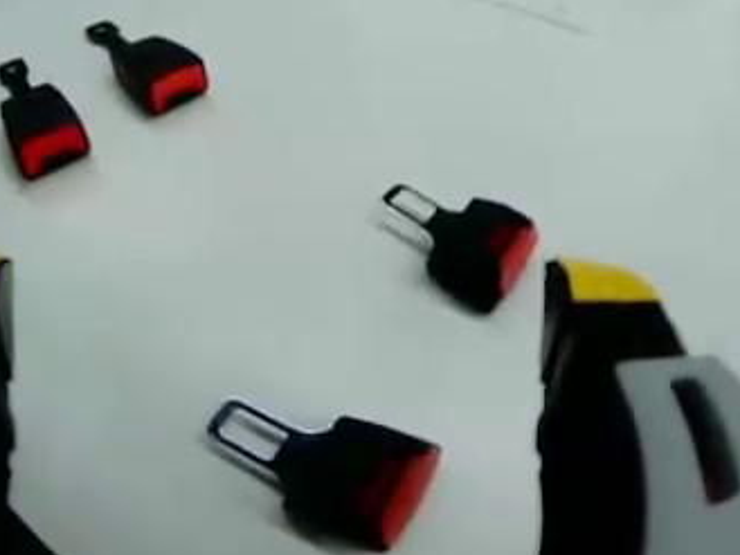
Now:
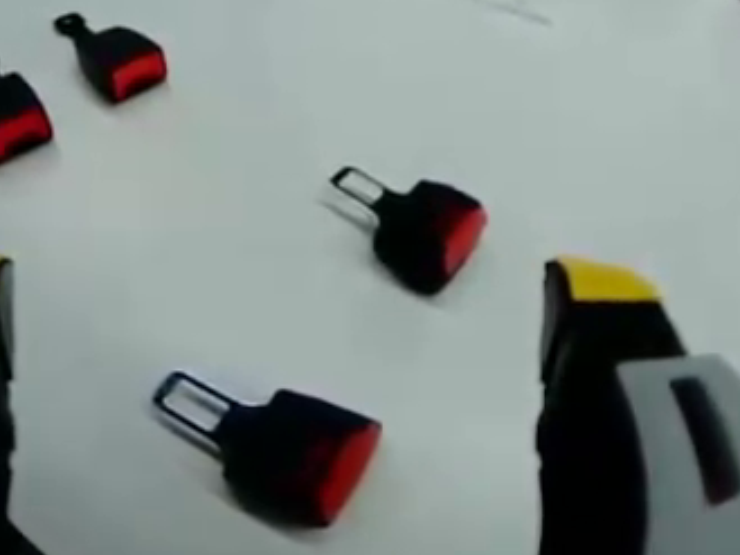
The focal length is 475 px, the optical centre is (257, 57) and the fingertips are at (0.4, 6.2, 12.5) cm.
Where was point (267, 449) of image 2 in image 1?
[326, 476]
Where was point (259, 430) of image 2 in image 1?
[319, 458]
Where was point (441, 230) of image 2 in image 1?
[496, 249]
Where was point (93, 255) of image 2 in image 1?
[138, 276]
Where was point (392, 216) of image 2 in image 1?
[446, 235]
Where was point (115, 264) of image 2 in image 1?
[162, 286]
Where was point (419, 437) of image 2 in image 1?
[477, 459]
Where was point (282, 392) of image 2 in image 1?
[343, 419]
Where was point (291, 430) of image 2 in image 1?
[351, 457]
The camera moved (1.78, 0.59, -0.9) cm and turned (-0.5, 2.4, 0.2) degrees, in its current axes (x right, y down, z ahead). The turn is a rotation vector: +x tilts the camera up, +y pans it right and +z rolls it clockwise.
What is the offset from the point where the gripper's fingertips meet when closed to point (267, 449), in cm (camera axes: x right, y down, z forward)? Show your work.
In image 1: (326, 476)
Lens distortion: too large to triangulate
Estimated depth ~ 12.8 cm
Right of the camera ~ 0.4 cm
Down from the camera ~ 14.1 cm
Offset = (right, down, depth) - fingertips = (0.4, 14.1, 12.8) - (0.4, 6.2, 12.5) = (0.0, 7.9, 0.3) cm
Would closing now pinch that exact spot? no
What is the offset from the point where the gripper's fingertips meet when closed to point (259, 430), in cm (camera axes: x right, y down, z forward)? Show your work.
In image 1: (319, 458)
Lens distortion: too large to triangulate
Estimated depth ~ 13.6 cm
Right of the camera ~ 0.1 cm
Down from the camera ~ 13.8 cm
Offset = (right, down, depth) - fingertips = (0.1, 13.8, 13.6) - (0.4, 6.2, 12.5) = (-0.3, 7.6, 1.1) cm
Would closing now pinch that exact spot? no
